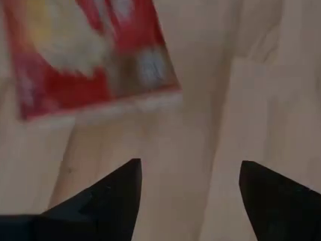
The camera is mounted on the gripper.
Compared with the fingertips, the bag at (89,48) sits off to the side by 8.9 centimeters left.
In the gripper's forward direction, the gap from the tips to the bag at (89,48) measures 14.5 centimeters.
